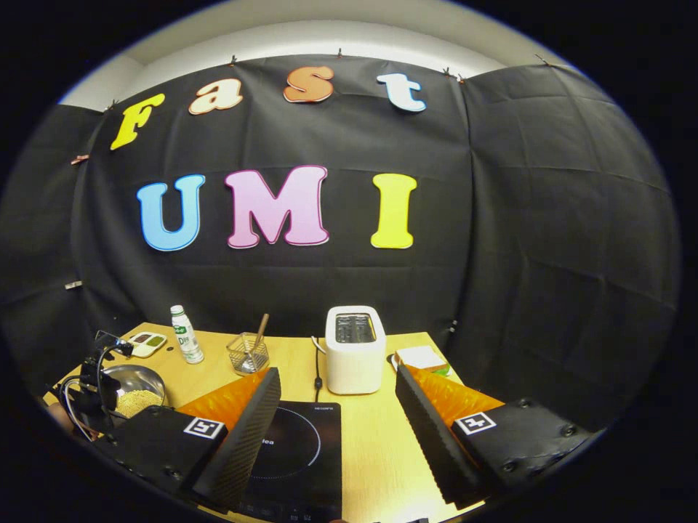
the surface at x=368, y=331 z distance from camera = 50.3 cm.
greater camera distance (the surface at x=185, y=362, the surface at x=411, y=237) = The surface at x=411, y=237.
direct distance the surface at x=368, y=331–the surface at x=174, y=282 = 80.8 cm.
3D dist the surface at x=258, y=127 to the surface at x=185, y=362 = 95.5 cm.
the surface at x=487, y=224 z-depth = 83.0 cm.
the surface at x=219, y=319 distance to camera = 83.0 cm.
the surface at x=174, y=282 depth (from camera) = 75.5 cm.
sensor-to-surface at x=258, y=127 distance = 68.6 cm.
